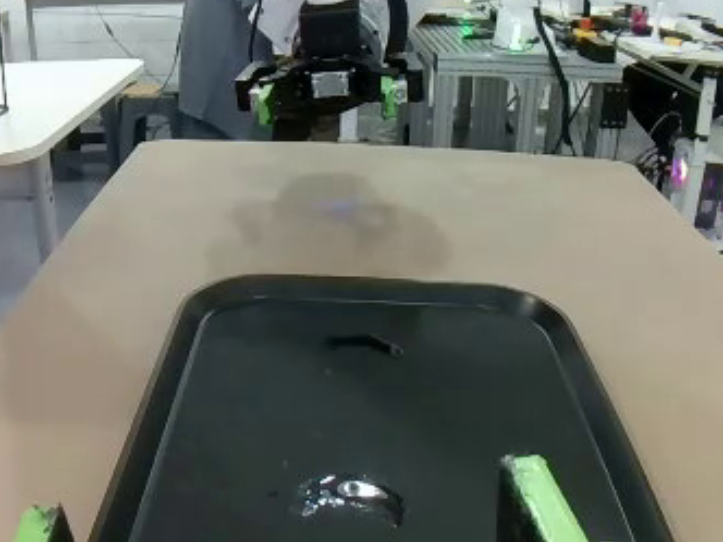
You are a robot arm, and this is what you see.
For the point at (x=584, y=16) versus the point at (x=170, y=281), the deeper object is the point at (x=584, y=16).
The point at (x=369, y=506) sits 14.7 inches from the camera.
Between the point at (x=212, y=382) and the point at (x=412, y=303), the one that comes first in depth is the point at (x=212, y=382).
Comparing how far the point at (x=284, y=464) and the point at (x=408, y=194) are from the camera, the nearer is the point at (x=284, y=464).
